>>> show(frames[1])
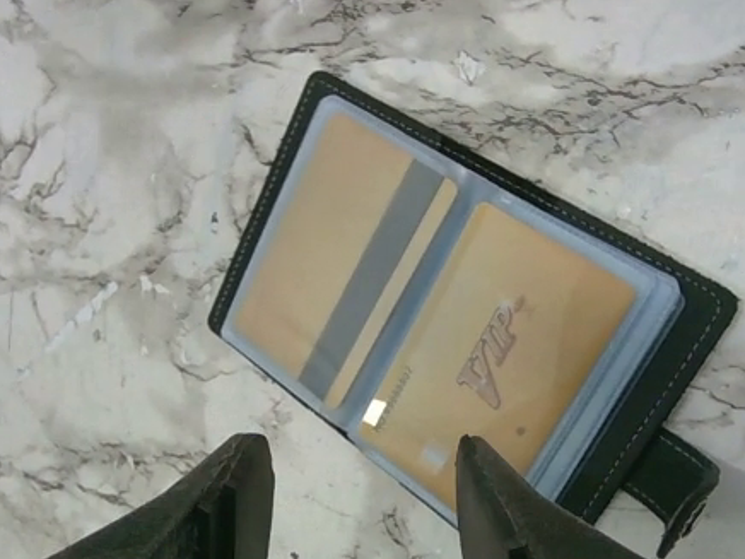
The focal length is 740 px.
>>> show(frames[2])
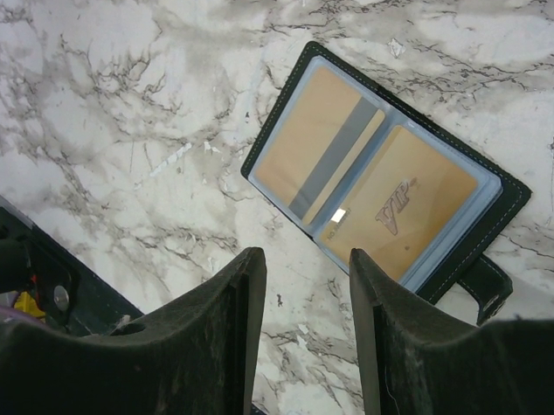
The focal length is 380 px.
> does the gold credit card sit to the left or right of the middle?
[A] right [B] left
A
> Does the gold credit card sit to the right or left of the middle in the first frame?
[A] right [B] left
A
